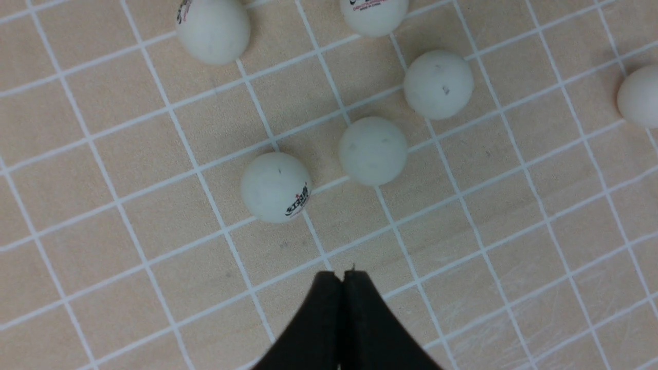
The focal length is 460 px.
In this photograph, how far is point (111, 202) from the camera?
0.877 feet

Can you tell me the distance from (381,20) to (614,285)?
232 millimetres

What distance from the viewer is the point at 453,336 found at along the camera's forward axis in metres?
0.295

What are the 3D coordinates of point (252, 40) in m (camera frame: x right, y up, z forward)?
(-0.048, 0.091, 0.282)

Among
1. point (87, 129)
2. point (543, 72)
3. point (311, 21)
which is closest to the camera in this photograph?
point (87, 129)

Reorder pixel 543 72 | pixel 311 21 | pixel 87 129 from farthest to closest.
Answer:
pixel 543 72 → pixel 311 21 → pixel 87 129

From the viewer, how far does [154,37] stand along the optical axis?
0.274m

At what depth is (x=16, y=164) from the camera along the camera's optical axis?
26.1cm

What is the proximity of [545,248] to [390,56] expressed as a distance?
6.32 inches

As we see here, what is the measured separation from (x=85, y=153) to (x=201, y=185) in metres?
0.066

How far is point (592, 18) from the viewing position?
0.316 metres

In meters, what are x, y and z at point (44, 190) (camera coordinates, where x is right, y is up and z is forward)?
(-0.161, 0.000, 0.262)

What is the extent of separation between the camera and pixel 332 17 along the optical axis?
0.290 meters

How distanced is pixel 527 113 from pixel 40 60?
0.298 metres

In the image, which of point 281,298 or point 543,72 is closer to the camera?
point 281,298

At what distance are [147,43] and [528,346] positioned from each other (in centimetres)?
30.2

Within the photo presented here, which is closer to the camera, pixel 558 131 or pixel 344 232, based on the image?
pixel 344 232

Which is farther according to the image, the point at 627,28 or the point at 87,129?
the point at 627,28

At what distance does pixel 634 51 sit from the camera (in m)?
0.320

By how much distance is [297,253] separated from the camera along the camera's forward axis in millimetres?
282

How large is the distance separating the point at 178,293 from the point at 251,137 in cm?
10.1

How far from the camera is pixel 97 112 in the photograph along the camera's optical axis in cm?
26.8

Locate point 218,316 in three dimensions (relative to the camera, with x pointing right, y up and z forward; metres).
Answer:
(-0.066, -0.074, 0.273)
